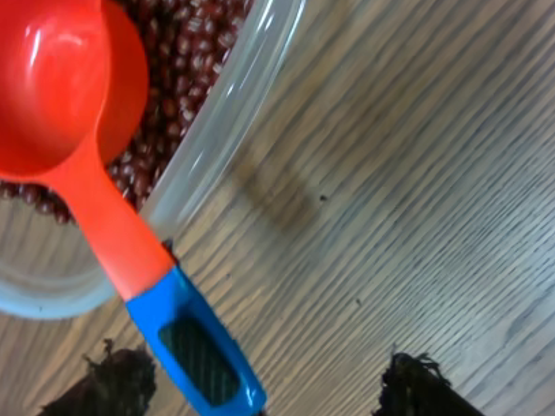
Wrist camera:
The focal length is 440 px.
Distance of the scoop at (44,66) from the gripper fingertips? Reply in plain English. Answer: It measures 127 mm.
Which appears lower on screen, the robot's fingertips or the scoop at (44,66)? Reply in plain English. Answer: The robot's fingertips are lower in the picture.
